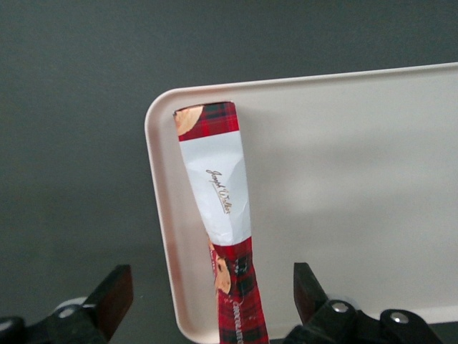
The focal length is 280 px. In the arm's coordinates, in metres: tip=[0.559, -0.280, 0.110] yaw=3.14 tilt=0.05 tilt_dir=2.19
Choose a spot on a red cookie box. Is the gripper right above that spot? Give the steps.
Red cookie box: at (223, 237)
Spot straight below the gripper: (211, 244)
Error right in the image ~ 0.008 m
Error up in the image ~ 0.006 m
Image right, in the arm's axes = (cos(yaw), sin(yaw)) = (cos(3.14), sin(3.14)) = (-1.000, 0.002)
Image up, in the arm's axes = (-sin(yaw), cos(yaw)) = (-0.002, -1.000)
Move = error right * image right + error up * image up = 0.008 * (-1.000, 0.002) + 0.006 * (-0.002, -1.000) = (-0.008, -0.006) m
New position = tip + move = (0.559, -0.280) + (-0.008, -0.006) = (0.551, -0.286) m
Length of the move = sqrt((-0.008)**2 + (-0.006)**2) = 0.010 m
Lined up (within 0.02 m)? 0.010 < 0.02, so yes
